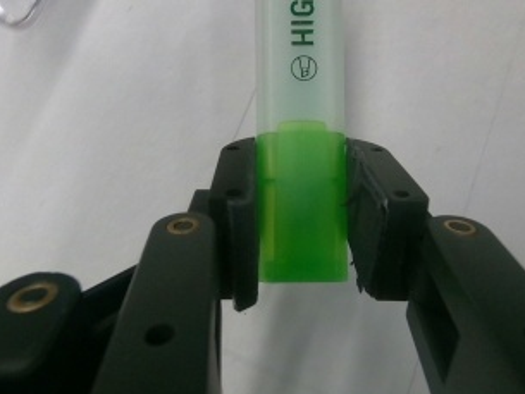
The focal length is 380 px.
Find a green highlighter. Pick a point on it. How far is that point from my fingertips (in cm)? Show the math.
Where the fingertips would meet: pixel (292, 190), depth: about 10.8 cm
Green highlighter: pixel (302, 141), depth: about 9.1 cm
Ahead = object depth - fingertip depth = 9.1 - 10.8 = -1.7 cm
Right of the fingertips: about 0.2 cm
Down from the fingertips: about -1.1 cm
Straight-line distance = sqrt(ahead^2 + right^2 + down^2) = sqrt((-1.7)^2 + 0.2^2 + (-1.1)^2) = 2.0 cm
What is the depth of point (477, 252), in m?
0.070
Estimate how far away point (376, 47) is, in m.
0.153
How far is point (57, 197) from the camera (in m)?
0.154
